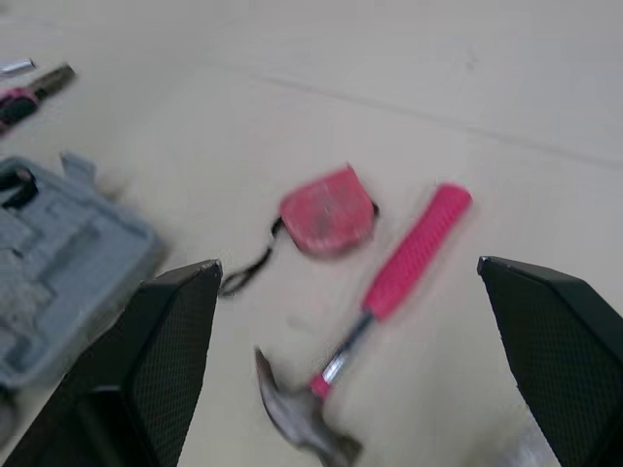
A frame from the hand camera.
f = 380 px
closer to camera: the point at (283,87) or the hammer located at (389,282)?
hammer located at (389,282)
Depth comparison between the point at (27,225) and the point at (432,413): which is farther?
point at (27,225)
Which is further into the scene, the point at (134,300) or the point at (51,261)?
point at (51,261)
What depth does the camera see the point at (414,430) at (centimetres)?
17.6
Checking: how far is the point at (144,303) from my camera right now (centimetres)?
7.2
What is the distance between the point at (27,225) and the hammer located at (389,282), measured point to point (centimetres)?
27.5
